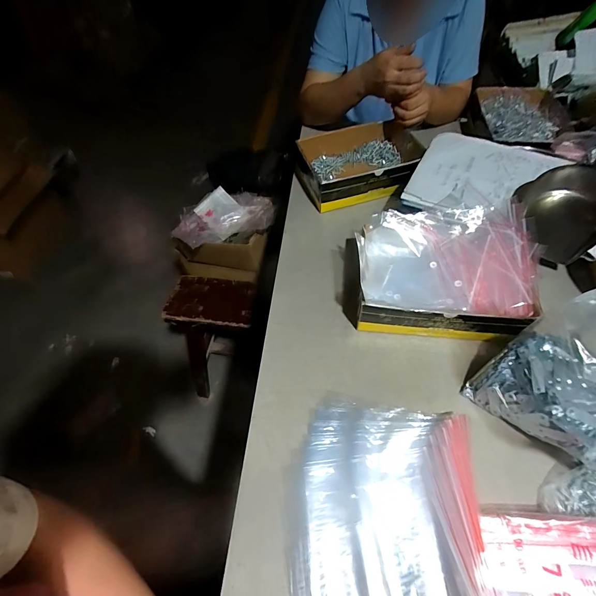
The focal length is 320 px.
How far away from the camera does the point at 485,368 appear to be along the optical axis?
44.9 cm

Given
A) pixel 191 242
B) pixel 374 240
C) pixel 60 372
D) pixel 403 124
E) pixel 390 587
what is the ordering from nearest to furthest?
pixel 390 587 → pixel 374 240 → pixel 403 124 → pixel 191 242 → pixel 60 372

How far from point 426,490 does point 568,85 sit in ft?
3.697

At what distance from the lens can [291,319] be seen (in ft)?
1.828

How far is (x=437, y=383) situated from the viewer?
0.477 meters

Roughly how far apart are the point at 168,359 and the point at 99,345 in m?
0.349

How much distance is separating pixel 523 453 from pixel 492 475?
0.206ft

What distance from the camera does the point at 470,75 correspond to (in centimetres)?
84.8

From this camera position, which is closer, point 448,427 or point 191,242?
point 448,427

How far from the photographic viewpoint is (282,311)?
1.864 feet

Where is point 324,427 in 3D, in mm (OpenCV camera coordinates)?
(37, 178, 446)

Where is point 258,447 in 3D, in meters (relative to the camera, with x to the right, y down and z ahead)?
(-0.053, 0.201, 0.436)

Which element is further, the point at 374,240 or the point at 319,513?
the point at 374,240

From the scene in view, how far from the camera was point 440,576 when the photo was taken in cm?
34.7

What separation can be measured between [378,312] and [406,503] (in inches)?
9.51

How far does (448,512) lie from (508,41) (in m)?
1.491

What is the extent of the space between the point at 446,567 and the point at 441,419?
157mm

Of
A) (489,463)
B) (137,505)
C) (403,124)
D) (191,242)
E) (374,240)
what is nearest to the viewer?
(489,463)

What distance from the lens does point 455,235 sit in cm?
53.6

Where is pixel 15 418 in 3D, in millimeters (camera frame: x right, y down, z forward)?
(-1139, 484, 1304)

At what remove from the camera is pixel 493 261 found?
488 millimetres

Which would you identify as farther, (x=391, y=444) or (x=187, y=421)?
(x=187, y=421)

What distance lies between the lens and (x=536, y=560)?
341 millimetres
